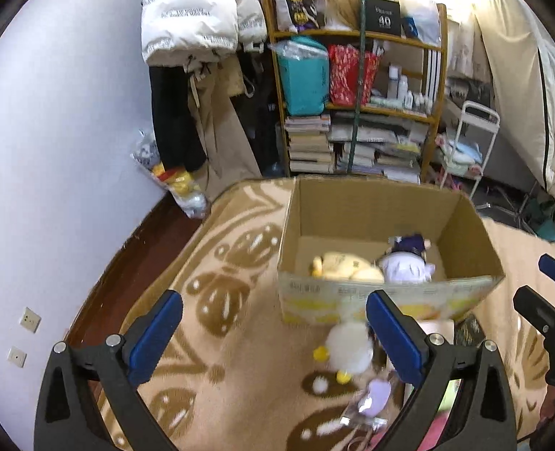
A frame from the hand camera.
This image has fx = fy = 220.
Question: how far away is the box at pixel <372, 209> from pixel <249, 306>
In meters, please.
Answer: ~0.207m.

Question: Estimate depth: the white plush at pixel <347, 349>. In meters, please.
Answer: ~0.182m.

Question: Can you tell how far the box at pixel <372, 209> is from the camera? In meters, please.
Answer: ~0.279m.

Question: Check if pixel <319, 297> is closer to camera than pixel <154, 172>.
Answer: Yes.

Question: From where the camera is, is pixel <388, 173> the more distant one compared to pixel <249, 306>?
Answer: Yes.

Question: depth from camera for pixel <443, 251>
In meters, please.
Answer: ~0.275m.

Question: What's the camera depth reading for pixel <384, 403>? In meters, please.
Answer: ~0.159m.

